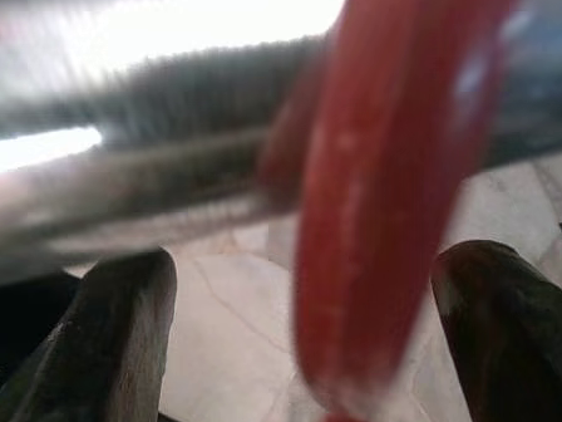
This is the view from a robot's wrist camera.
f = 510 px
1. The spot at x=257, y=312 or the spot at x=345, y=109, which one's closer? Tell me briefly.
Going with the spot at x=345, y=109.
2. How far is the spot at x=432, y=196 from me, looking through this camera? Report lengths in inches. Tell me briefly.
It's 3 inches away.
3. The spot at x=315, y=155 is how far from the camera? Report lengths in inches. Tell me briefly.
Somewhere near 3 inches.
4. Does the spot at x=435, y=121 sit beyond the 1 inch mark from the camera?
Yes.
5. Distance from the spot at x=257, y=312 to the spot at x=315, y=155? Report lengths in inches. Tell me briefly.
Roughly 32 inches in a straight line.
6. Is the gap between the camera and the spot at x=296, y=156 smaller than 5 inches?
Yes.
7. what depth is the spot at x=550, y=132 at
Report lengths in inches. Tell me briefly.
The depth is 3 inches.
